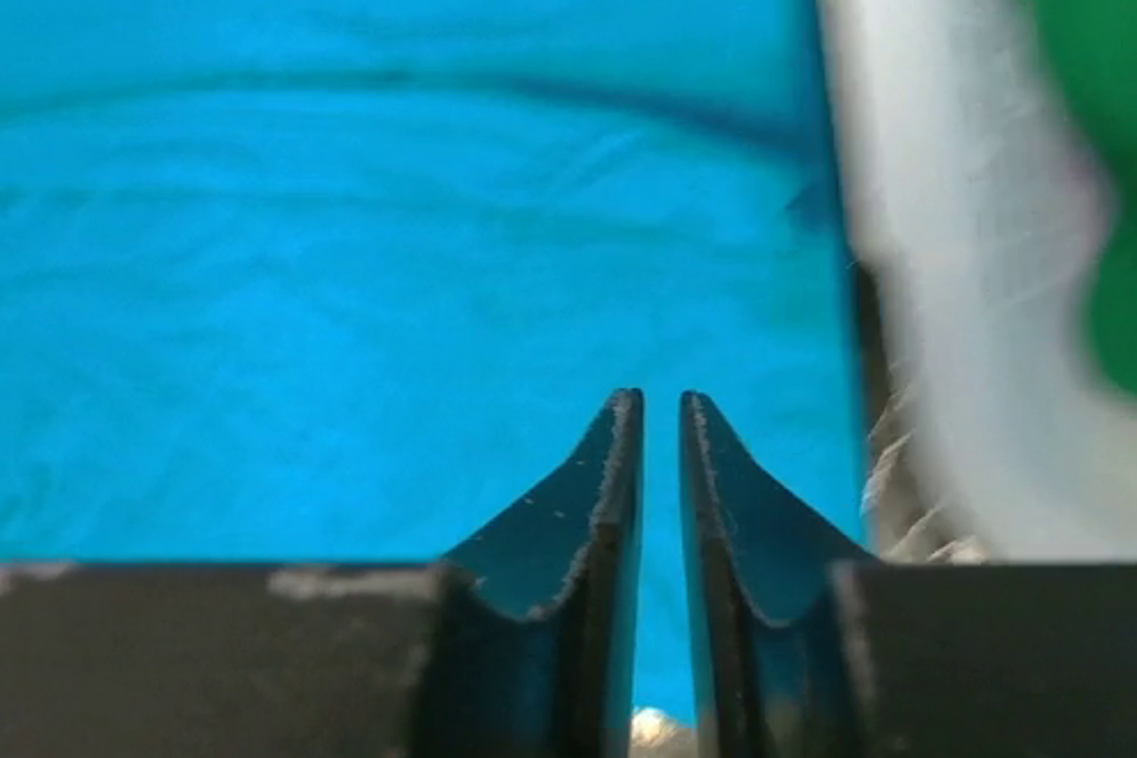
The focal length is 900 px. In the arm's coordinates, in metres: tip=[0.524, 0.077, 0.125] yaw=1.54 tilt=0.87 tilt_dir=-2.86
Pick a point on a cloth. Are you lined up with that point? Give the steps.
Cloth: pixel (375, 138)
Spot straight below the gripper: (800, 345)
Error right in the image ≈ -0.140 m
Error up in the image ≈ 0.064 m
Image right, in the arm's axes = (cos(yaw), sin(yaw)) = (cos(1.54), sin(1.54)) = (0.031, 1.000)
Image up, in the arm's axes = (-sin(yaw), cos(yaw)) = (-1.000, 0.031)
Move = error right × image right + error up × image up = -0.140 × (0.031, 1.000) + 0.064 × (-1.000, 0.031) = (-0.068, -0.138) m
Goal = tip + move = (0.524, 0.077) + (-0.068, -0.138) = (0.456, -0.061) m
Length of the move = √((-0.068)² + (-0.138)²) = 0.154 m
Lined up (within 0.02 m)? 0.154 ≥ 0.02, so no
